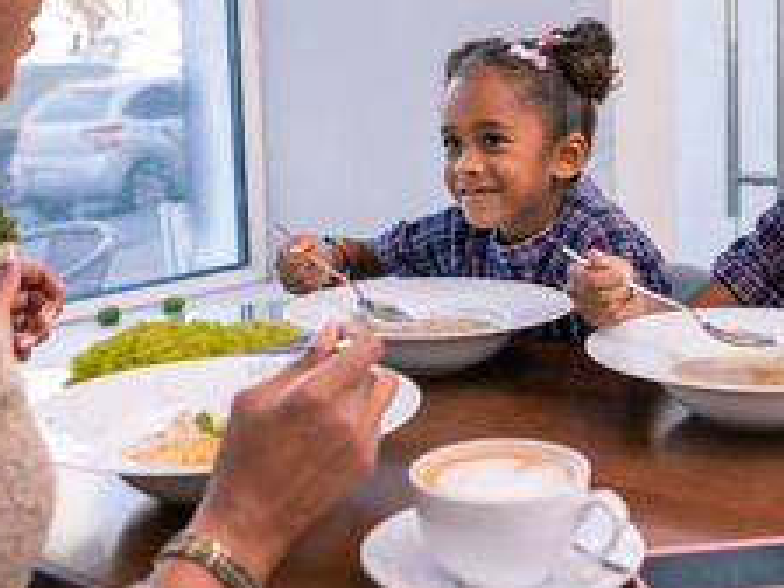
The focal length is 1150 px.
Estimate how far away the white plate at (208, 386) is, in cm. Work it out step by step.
Endpoints: (51, 458), (419, 386)
Physical span ≈ 35.5 cm
Apparent span = sqrt((419 - 51)^2 + (458 - 386)^2) = 375 px
Distance from the camera = focal length * physical span / apparent span = 1150 * 35.5 / 375 = 108.9 cm
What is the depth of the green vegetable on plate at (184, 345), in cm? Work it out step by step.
Endpoints: (69, 366), (294, 327)
Physical span ≈ 27.6 cm
Apparent span = sqrt((294 - 69)^2 + (366 - 327)^2) = 228 px
Distance from the camera = focal length * physical span / apparent span = 1150 * 27.6 / 228 = 139.2 cm
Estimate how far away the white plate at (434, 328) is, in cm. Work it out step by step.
Endpoints: (284, 316), (570, 316)
Physical span ≈ 36.7 cm
Apparent span = 570 - 284 = 286 px
Distance from the camera = focal length * physical span / apparent span = 1150 * 36.7 / 286 = 147.6 cm
